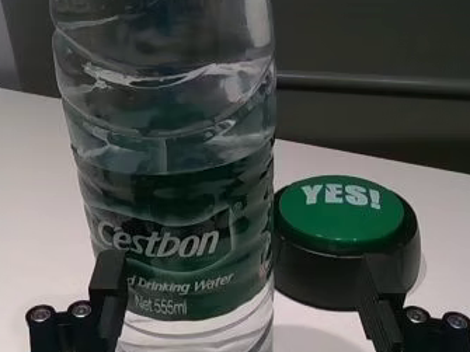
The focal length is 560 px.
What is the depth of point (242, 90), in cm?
14.2
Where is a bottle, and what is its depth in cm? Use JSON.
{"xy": [162, 11], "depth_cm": 12.8}
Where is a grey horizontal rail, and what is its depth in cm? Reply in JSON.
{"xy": [330, 82], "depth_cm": 64.1}
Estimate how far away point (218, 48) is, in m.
0.134
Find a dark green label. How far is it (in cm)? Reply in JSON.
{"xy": [192, 232], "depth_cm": 15.7}
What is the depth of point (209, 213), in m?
0.155
